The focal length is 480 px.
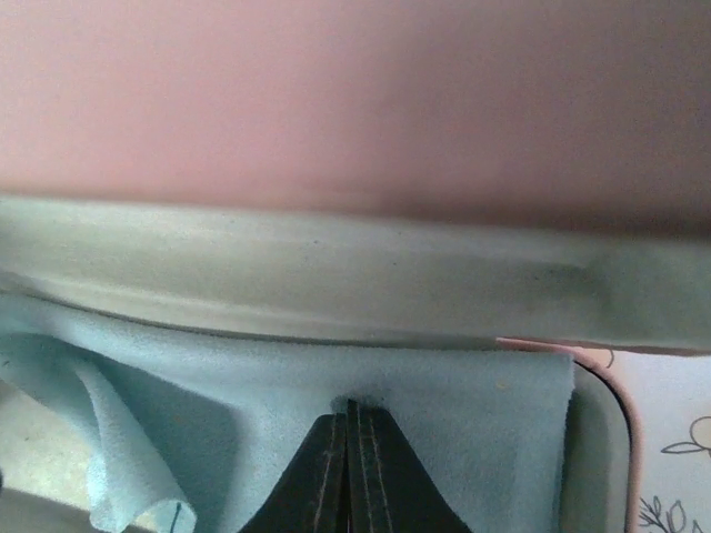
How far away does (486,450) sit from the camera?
94 millimetres

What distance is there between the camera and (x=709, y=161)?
86mm

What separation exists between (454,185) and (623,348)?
44 millimetres

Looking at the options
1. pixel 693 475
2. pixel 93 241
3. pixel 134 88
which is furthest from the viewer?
pixel 134 88

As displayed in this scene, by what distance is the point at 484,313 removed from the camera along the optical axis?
9.2 cm

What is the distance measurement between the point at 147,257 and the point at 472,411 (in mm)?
75

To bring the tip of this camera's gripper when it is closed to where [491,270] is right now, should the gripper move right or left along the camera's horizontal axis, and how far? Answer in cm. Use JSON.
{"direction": "right", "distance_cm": 2.5}

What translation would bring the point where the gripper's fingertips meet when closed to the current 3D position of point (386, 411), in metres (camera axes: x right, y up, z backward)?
(0.005, 0.007, 0.005)

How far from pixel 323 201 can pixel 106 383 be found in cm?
7.1

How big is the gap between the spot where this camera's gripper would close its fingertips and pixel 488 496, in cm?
2.8

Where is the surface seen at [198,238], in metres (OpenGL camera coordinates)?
(-0.033, 0.006, -0.098)

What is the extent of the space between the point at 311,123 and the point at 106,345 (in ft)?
0.234

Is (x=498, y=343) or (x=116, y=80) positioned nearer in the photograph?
(x=498, y=343)

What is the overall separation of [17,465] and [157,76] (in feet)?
0.371

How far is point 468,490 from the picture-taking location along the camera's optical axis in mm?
94

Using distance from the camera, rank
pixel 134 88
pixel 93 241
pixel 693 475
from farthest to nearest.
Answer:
pixel 134 88, pixel 93 241, pixel 693 475

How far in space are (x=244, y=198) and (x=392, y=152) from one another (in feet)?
0.119

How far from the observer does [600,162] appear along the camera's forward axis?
0.297ft

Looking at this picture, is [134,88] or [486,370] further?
[134,88]

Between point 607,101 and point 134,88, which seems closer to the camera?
point 607,101

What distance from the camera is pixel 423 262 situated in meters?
0.093

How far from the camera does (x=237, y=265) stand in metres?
0.098

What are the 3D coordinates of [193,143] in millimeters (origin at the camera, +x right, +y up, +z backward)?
(-40, 31, -118)

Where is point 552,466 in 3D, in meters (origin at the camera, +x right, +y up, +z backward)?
(0.037, -0.038, -0.090)

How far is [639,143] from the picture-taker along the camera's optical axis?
0.089m

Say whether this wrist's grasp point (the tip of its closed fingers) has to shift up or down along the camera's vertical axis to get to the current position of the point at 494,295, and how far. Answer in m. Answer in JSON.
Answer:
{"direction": "up", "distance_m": 0.029}

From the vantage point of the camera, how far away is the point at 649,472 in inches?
3.32
